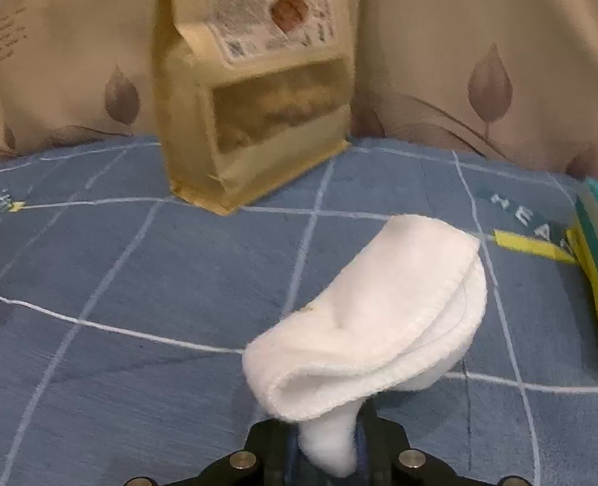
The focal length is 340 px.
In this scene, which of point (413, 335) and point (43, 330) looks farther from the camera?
point (43, 330)

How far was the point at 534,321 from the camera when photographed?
165mm

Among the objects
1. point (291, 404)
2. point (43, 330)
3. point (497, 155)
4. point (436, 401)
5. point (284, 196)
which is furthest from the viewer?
point (497, 155)

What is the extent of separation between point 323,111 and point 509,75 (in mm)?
211

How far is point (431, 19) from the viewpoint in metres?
0.28

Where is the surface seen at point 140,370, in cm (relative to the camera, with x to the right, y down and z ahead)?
(-8.0, 6.0, 14.9)

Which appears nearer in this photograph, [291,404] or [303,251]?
[291,404]

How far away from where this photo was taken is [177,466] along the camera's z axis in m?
0.11

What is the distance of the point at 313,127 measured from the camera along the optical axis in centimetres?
29.1

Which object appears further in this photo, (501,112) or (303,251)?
(501,112)

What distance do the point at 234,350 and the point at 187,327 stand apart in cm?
3.1

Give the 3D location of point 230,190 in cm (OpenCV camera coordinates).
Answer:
(-5.0, -3.9, 24.5)

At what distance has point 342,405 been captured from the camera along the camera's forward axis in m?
0.08

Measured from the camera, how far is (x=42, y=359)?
15.2 cm

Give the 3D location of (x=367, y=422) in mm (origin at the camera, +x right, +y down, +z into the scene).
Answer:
(18, 49, 83)

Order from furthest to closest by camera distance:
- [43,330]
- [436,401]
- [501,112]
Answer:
[501,112] → [43,330] → [436,401]

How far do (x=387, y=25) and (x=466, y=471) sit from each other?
0.37 metres

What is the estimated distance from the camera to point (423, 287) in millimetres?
86

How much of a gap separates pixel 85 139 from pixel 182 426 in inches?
19.17

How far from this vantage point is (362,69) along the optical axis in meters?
0.33

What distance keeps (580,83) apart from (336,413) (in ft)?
1.35

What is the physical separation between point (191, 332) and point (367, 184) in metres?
0.19

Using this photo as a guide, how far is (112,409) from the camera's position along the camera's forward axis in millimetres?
131
